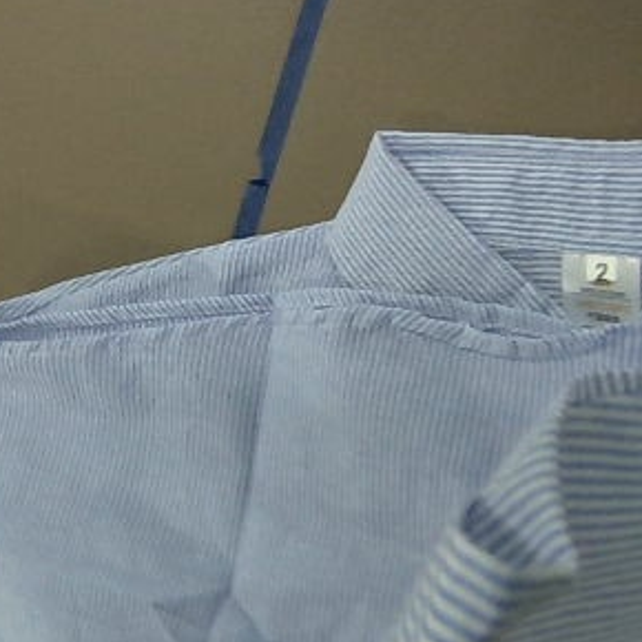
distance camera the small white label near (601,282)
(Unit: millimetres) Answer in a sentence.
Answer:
The scene depth at the small white label near (601,282) is 318 mm.
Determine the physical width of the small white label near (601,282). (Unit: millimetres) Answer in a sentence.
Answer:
To fit around the small white label near (601,282), the fingers should spread 22 mm.
